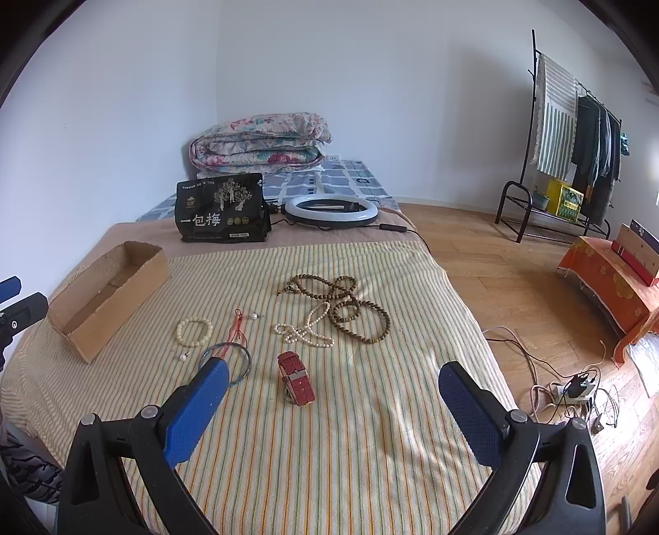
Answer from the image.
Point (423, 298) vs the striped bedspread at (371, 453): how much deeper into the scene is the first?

18.9 cm

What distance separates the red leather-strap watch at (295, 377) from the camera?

22.8 cm

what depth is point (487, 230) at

151.8 cm

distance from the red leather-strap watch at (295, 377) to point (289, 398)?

5.1 cm

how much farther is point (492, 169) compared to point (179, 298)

121.5 cm

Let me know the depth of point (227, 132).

101.6 cm

